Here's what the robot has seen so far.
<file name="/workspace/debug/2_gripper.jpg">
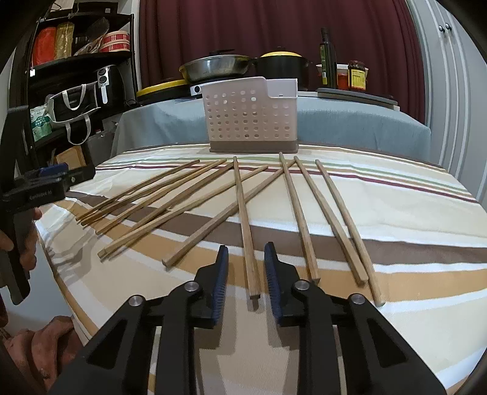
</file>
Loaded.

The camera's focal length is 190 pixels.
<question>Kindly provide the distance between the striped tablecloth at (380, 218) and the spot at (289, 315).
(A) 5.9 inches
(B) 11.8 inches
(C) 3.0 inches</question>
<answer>(A) 5.9 inches</answer>
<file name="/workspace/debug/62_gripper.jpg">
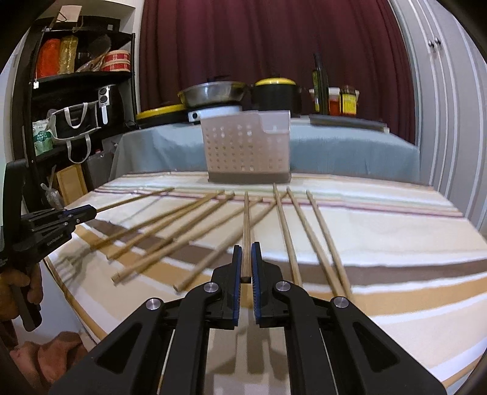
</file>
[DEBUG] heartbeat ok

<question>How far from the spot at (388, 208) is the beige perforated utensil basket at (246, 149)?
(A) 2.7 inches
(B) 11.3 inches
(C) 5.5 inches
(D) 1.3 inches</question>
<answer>(B) 11.3 inches</answer>
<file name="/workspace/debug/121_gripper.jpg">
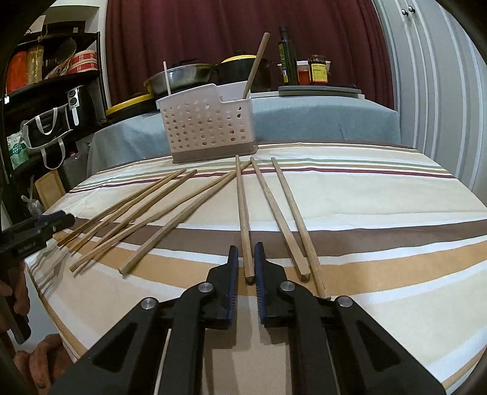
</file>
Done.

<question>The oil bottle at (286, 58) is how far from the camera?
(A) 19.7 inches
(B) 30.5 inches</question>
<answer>(A) 19.7 inches</answer>
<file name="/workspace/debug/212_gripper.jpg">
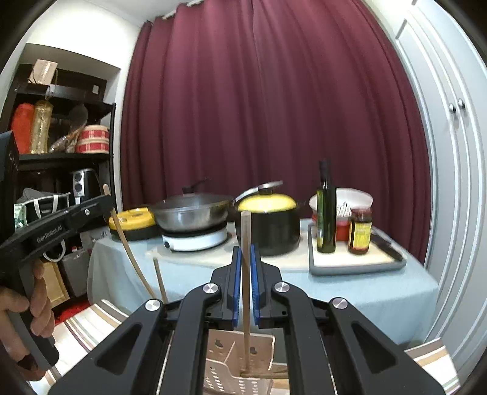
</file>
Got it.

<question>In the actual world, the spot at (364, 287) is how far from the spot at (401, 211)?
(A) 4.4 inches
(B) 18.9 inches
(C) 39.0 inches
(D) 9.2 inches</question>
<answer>(B) 18.9 inches</answer>
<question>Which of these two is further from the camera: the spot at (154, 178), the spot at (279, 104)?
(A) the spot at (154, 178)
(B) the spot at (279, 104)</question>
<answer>(A) the spot at (154, 178)</answer>
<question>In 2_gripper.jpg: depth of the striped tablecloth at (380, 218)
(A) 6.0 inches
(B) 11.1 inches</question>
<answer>(A) 6.0 inches</answer>
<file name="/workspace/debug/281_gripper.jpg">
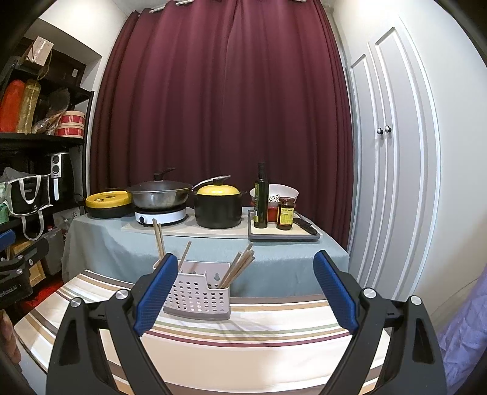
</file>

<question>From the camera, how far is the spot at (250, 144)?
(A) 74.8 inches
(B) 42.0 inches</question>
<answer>(B) 42.0 inches</answer>
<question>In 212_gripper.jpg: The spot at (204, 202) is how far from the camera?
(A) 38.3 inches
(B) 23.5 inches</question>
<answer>(B) 23.5 inches</answer>
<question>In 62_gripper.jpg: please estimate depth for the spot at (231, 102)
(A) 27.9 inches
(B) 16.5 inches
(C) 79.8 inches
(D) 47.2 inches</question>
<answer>(A) 27.9 inches</answer>
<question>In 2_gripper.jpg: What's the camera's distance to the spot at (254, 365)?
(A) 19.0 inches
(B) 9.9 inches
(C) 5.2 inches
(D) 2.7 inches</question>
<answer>(D) 2.7 inches</answer>
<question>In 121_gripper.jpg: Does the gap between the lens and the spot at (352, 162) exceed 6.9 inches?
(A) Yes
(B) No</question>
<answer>(A) Yes</answer>
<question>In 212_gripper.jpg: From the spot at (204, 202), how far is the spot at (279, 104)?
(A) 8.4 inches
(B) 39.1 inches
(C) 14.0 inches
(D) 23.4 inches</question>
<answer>(D) 23.4 inches</answer>
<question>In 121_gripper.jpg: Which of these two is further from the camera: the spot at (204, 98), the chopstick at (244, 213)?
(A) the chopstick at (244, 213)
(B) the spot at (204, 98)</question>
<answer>(B) the spot at (204, 98)</answer>
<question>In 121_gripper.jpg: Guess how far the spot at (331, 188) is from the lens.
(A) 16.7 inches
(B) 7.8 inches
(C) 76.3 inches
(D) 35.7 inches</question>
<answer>(B) 7.8 inches</answer>
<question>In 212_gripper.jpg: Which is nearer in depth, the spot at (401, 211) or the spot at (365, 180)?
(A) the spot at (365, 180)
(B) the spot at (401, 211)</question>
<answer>(B) the spot at (401, 211)</answer>
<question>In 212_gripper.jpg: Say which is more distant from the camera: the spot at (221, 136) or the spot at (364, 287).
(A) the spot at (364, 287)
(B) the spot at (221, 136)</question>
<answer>(B) the spot at (221, 136)</answer>
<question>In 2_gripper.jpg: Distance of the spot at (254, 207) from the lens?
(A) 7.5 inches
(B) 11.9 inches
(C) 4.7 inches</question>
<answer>(A) 7.5 inches</answer>
